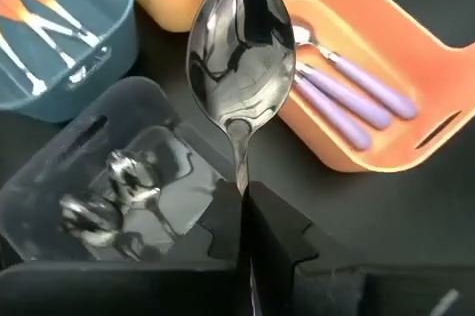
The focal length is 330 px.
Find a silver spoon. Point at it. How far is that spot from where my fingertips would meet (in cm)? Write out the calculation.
Where the fingertips would meet: pixel (241, 196), depth: about 11.0 cm
Silver spoon: pixel (243, 47), depth: about 11.0 cm
Ahead = object depth - fingertip depth = 11.0 - 11.0 = 0.0 cm
Right of the fingertips: about 0.1 cm
Down from the fingertips: about -5.0 cm
Distance = sqrt(ahead^2 + right^2 + down^2) = sqrt(0.0^2 + 0.1^2 + (-5.0)^2) = 5.0 cm
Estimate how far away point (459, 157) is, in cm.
28.4
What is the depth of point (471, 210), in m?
0.272
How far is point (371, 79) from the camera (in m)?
0.294
